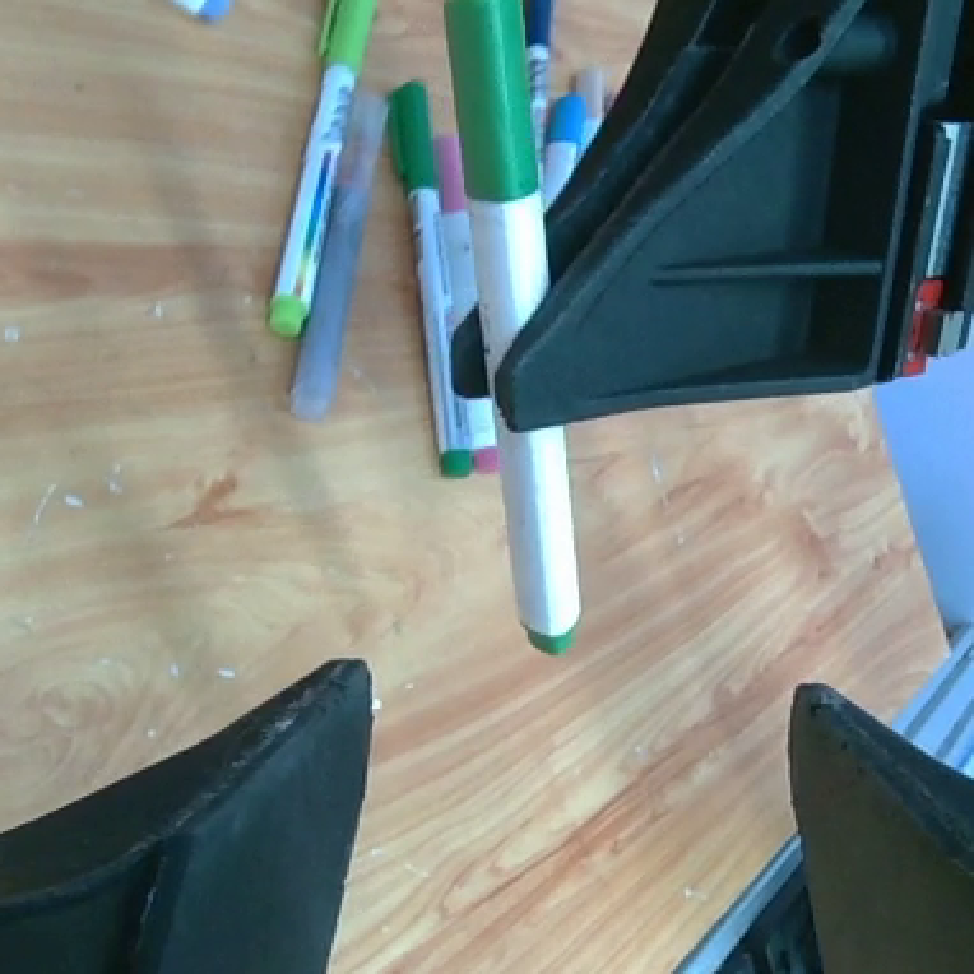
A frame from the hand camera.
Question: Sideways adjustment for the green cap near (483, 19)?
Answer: left: 1.6 cm

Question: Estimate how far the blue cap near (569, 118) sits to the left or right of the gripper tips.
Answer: left: 1.2 cm

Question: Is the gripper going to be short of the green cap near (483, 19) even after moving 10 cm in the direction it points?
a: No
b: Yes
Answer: a

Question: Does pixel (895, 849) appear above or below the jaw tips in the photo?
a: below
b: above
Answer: a

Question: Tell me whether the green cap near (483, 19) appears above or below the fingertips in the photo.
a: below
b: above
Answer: b

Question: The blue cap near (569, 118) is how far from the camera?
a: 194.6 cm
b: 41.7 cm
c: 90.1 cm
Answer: b

